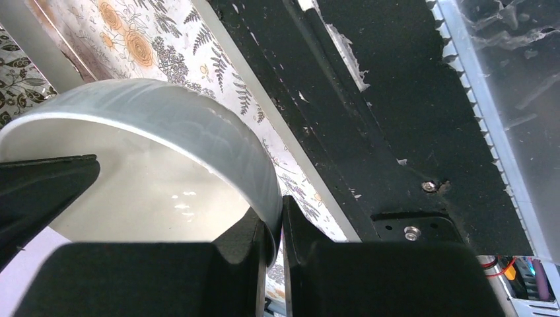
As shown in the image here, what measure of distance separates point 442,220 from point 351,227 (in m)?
0.10

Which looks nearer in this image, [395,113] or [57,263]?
[57,263]

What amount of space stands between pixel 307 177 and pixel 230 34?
0.505ft

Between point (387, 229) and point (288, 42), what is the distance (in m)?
0.20

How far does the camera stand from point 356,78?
7.84 inches

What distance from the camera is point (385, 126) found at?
210 millimetres

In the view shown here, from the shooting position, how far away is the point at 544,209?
0.619 ft

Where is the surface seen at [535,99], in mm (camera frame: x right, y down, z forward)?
(140, -34, 154)

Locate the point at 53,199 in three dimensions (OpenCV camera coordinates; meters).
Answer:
(-0.101, 0.017, 0.125)

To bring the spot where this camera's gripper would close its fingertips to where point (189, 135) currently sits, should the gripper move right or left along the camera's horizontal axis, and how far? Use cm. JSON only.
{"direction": "left", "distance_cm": 2.7}

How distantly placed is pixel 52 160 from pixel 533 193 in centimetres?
27.4

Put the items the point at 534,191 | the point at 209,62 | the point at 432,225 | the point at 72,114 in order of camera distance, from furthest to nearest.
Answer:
the point at 209,62, the point at 432,225, the point at 534,191, the point at 72,114

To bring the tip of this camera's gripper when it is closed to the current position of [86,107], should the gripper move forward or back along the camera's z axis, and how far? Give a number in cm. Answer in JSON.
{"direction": "back", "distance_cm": 6.2}

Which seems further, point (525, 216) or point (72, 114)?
point (525, 216)

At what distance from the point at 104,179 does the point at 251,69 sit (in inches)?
5.77

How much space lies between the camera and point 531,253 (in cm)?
21.2

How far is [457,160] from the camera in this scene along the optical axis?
0.20 metres

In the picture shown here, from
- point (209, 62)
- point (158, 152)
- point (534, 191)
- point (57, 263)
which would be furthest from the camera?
point (209, 62)

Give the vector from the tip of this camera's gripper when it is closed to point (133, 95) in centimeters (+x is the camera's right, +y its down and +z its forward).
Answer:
(-4.8, -4.1, -5.4)

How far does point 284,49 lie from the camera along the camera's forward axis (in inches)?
8.48

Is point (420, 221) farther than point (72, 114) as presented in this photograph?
Yes

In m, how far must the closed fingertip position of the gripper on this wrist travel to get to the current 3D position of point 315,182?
0.15

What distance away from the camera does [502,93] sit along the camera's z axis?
16.0 centimetres

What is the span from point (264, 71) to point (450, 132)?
149 mm

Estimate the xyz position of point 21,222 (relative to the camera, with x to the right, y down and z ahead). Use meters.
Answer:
(-0.108, 0.025, 0.116)

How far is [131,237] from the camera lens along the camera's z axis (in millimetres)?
165

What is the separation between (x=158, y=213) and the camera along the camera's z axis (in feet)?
0.57
